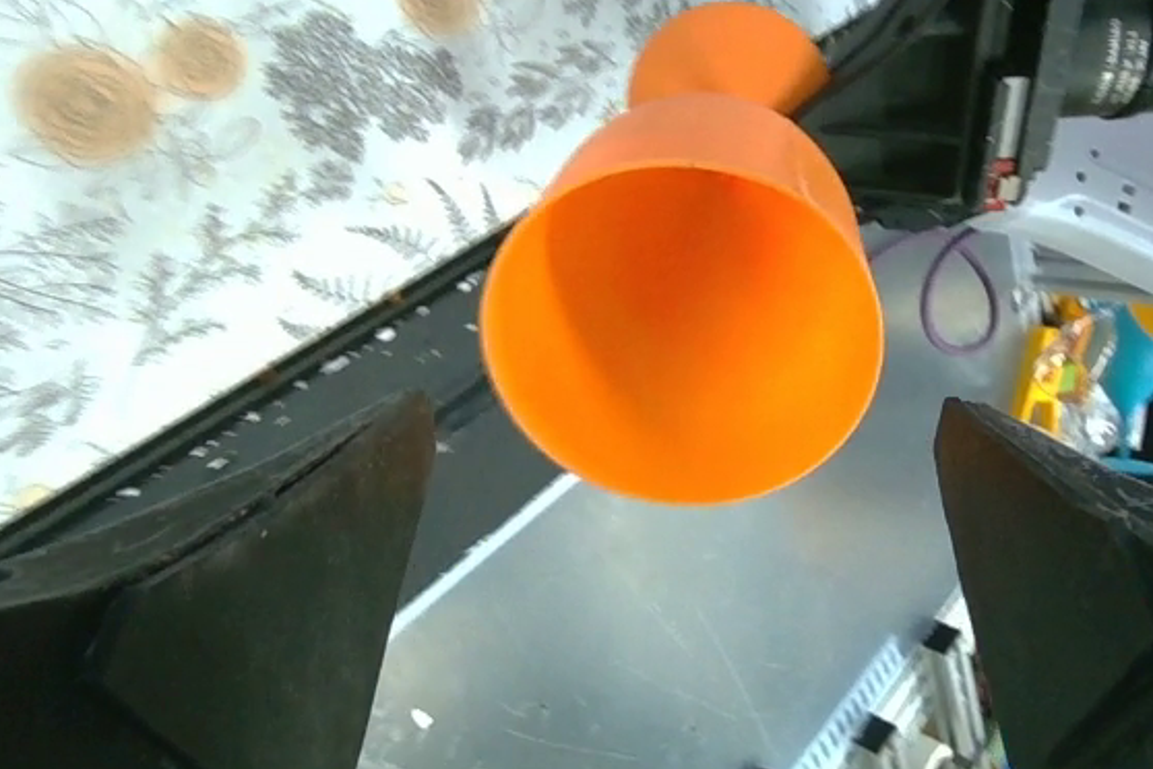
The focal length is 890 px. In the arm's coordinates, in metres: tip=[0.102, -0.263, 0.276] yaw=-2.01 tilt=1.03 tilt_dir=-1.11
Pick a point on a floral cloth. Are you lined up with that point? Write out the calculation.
Floral cloth: at (228, 36)
Going straight down, the gripper lands at: (497, 372)
Error right in the picture ≈ 0.022 m (measured in the arm's xy plane; from this camera angle, the point appears left of the landing spot)
Error up in the picture ≈ 0.095 m
Picture right, in the arm's axes = (cos(yaw), sin(yaw)) = (cos(-2.01), sin(-2.01)) = (-0.425, -0.905)
Picture up, in the arm's axes = (-sin(yaw), cos(yaw)) = (0.905, -0.425)
Move = error right × picture right + error up × picture up = 0.022 × (-0.425, -0.905) + 0.095 × (0.905, -0.425) = (0.077, -0.060) m
Goal = tip + move = (0.102, -0.263) + (0.077, -0.060) = (0.179, -0.323) m
Length of the move = √(0.077² + (-0.060)²) = 0.098 m
Lined up (within 0.02 m)? 0.098 ≥ 0.02, so no
